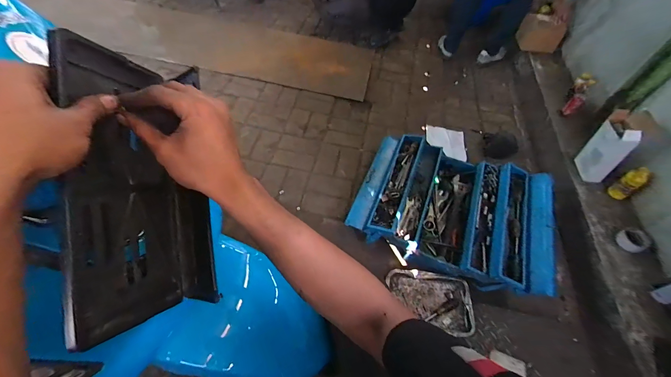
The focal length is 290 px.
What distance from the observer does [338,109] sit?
1.641 m

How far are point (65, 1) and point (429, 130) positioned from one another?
2434mm

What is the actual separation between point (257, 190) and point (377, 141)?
112.3cm

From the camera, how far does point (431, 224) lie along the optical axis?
1100 millimetres

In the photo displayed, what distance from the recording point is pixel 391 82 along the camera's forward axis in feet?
5.682

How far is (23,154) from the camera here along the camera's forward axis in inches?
7.71

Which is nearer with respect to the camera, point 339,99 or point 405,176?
point 405,176

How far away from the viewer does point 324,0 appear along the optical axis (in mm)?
2020

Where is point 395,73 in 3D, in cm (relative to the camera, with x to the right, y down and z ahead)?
(36.7, -70.0, 173.9)

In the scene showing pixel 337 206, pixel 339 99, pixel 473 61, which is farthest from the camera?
pixel 473 61

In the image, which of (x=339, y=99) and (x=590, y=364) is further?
(x=339, y=99)

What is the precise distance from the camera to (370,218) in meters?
1.060

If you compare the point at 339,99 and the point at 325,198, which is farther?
the point at 339,99

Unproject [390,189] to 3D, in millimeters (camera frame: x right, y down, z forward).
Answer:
(212, 5, 1107)

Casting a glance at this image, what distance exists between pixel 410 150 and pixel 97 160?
1.095 meters

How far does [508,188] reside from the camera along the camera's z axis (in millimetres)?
1112

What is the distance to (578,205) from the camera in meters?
1.100

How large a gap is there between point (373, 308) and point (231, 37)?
2068mm

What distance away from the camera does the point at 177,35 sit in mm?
1815

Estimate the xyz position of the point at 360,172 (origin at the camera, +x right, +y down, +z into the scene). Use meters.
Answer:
(0.117, -0.074, 1.330)

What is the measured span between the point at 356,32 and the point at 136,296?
2136mm

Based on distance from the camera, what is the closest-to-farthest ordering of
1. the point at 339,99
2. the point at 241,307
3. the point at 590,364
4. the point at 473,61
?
1. the point at 241,307
2. the point at 590,364
3. the point at 339,99
4. the point at 473,61

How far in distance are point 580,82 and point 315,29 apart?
171.4 centimetres
